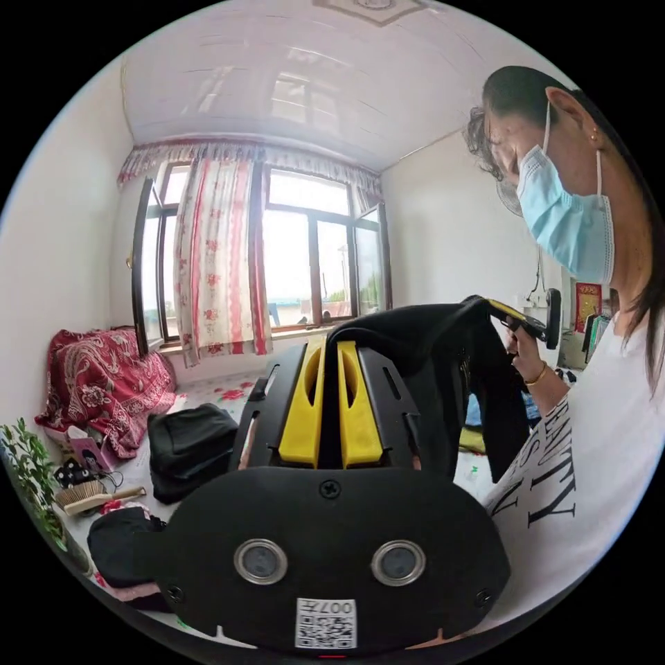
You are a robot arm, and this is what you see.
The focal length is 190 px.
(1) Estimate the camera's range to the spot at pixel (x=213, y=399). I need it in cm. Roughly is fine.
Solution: 118 cm
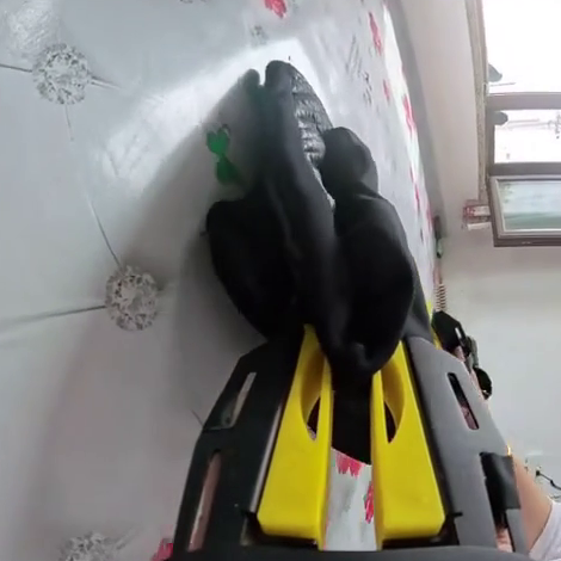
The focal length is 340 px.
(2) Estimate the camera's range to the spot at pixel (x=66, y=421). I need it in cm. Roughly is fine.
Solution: 13 cm
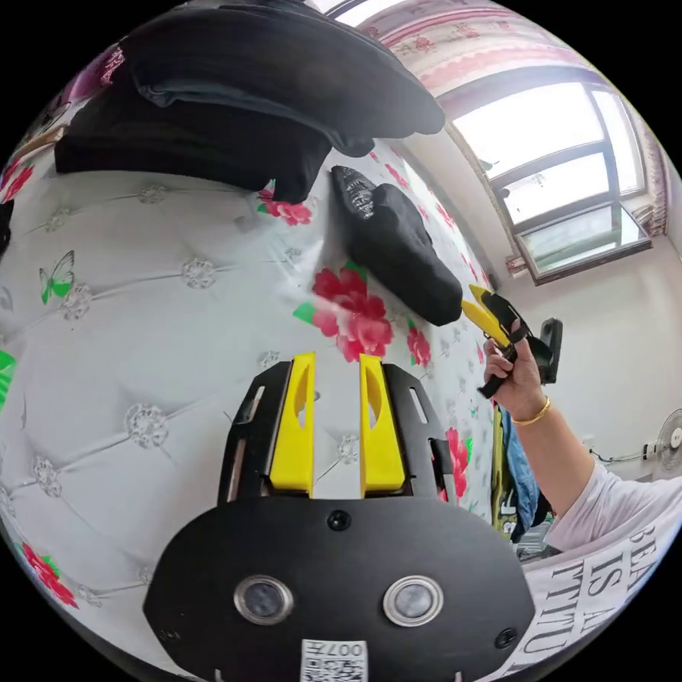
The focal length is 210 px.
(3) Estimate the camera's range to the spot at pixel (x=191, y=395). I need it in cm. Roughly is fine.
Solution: 14 cm
